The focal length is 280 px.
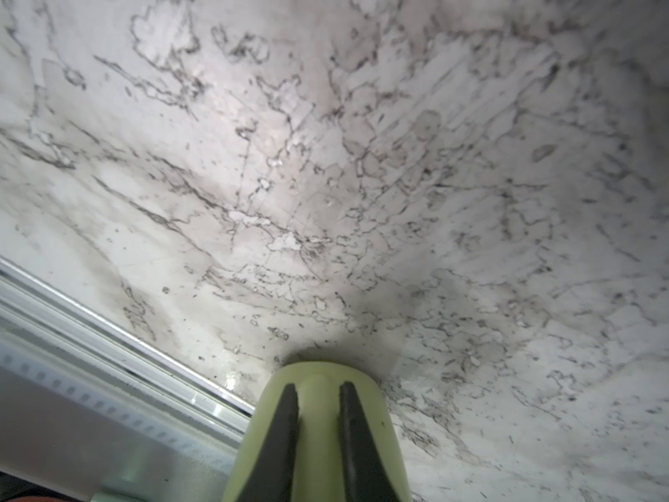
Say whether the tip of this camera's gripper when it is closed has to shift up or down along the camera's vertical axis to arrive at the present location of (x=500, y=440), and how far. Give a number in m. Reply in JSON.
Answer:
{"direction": "down", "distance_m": 0.055}

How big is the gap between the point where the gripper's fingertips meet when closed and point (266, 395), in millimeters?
42

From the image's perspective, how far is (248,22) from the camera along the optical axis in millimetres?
65

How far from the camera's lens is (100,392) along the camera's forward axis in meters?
0.194

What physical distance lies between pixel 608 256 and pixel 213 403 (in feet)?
0.705

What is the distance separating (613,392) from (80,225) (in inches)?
9.40

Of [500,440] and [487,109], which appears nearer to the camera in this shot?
[487,109]

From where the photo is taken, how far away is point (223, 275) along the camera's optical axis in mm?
116

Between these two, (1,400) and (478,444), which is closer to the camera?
(478,444)

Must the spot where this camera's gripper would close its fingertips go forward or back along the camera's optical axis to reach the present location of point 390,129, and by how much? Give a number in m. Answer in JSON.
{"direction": "back", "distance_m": 0.018}

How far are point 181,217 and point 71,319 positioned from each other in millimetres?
114

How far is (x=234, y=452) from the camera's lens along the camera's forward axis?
0.754 ft

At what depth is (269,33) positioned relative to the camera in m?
0.066

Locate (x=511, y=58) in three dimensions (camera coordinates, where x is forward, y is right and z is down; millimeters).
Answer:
(66, 41, -42)

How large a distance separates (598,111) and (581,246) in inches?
1.57

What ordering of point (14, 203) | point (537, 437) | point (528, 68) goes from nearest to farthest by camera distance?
point (528, 68) < point (14, 203) < point (537, 437)

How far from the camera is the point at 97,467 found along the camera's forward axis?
0.315 metres

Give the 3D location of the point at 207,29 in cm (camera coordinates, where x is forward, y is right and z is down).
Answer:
(6.7, -3.2, -5.2)

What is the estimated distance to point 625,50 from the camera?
2.53 inches

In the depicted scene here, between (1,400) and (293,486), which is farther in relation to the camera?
(1,400)

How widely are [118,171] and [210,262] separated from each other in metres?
0.044

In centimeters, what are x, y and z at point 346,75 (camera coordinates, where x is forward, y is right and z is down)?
(7.1, 0.3, -4.2)

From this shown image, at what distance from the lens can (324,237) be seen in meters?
0.101

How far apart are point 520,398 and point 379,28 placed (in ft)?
0.531

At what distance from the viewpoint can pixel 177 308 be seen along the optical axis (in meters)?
0.133

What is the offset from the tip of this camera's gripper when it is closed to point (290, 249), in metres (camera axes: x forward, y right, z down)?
(0.009, -0.010, -0.048)

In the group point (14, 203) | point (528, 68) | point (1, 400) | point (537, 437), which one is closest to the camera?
point (528, 68)
